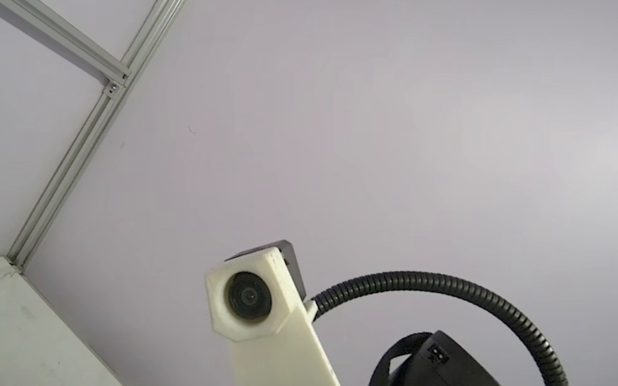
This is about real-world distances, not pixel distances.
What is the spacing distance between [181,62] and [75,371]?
0.516 m

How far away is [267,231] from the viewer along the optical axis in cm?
69.3

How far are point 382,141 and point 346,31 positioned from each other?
176 mm

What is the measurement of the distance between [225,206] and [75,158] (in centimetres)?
30.4

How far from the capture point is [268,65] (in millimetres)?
714

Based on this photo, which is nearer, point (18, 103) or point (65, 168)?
point (18, 103)

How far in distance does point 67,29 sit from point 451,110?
1.858 ft

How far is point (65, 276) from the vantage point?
719 mm

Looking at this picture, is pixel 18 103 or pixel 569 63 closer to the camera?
pixel 18 103

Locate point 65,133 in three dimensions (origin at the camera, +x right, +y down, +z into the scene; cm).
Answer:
(-43.7, -10.2, 68.5)

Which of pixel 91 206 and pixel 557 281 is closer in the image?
pixel 557 281

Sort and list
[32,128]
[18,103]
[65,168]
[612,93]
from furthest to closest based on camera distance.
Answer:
[65,168], [612,93], [32,128], [18,103]

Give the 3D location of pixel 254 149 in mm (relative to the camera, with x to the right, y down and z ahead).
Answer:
(-96, -67, 705)

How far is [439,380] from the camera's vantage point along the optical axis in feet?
0.723

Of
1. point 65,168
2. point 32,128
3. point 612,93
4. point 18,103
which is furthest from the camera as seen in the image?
point 65,168

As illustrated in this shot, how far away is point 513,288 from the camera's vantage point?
656 mm

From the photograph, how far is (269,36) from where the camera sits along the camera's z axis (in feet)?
2.354

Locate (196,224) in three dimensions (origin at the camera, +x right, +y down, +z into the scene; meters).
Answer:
(-0.199, 0.052, 0.704)

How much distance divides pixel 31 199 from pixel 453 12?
0.763m

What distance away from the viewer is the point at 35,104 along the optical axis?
23.39 inches

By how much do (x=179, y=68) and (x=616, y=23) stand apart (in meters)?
0.637

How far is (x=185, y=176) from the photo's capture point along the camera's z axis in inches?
28.05

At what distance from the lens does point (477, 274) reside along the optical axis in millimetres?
662
